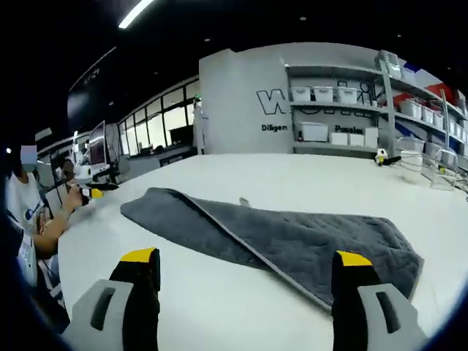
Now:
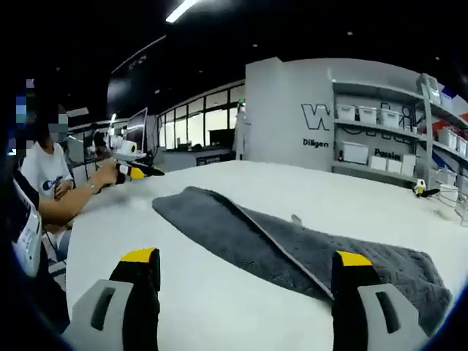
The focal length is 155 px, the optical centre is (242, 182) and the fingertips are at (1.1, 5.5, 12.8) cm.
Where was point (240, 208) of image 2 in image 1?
[194, 199]
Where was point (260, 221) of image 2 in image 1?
[210, 209]
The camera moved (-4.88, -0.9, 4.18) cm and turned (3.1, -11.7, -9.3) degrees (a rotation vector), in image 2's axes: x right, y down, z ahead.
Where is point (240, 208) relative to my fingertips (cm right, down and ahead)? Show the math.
Same point in image 1: (194, 199)
Lens distortion: too large to triangulate
Estimated depth ≈ 38.5 cm
Right of the camera ≈ -0.3 cm
Down from the camera ≈ 6.5 cm
Offset = (right, down, depth) - fingertips = (-0.3, 6.5, 38.5) - (1.1, 5.5, 12.8) = (-1.4, 1.0, 25.7) cm
If I closed now, would that point be between the fingertips? no
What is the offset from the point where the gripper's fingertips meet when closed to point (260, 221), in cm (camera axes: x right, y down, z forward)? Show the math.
Same point in image 1: (210, 209)
Lens distortion: small
Corrected for the turn = (210, 209) rotated by (-3.1, 11.7, 9.3) degrees = (237, 214)
Parallax in x = 237 - 260 = -23 px
Pixels from centre = 237 - 242 = -5 px
Depth = (focal length * move right - pixels from centre * move ahead) / parallax = (155 * (-4.88) - (-5) * 4.18) / (-23) = (-756.4 - (-20.9)) / (-23) = -735.5 / (-23) = 32.0 cm
Right of the camera ≈ 3.9 cm
Down from the camera ≈ 8.5 cm
Offset = (right, down, depth) - fingertips = (3.9, 8.5, 32.0) - (1.1, 5.5, 12.8) = (2.8, 3.0, 19.2) cm
If I closed now, would that point be between the fingertips? no
